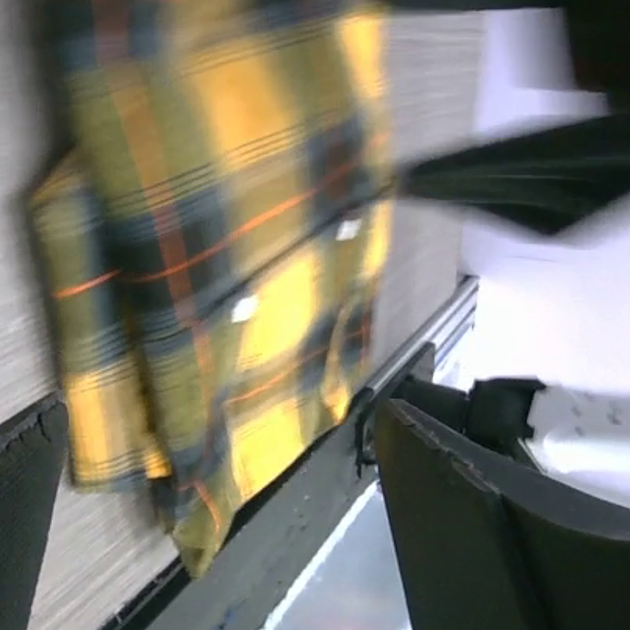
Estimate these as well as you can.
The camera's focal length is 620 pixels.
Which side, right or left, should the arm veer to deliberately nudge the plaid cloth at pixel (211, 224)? Left
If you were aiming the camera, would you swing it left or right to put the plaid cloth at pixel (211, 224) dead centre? Left
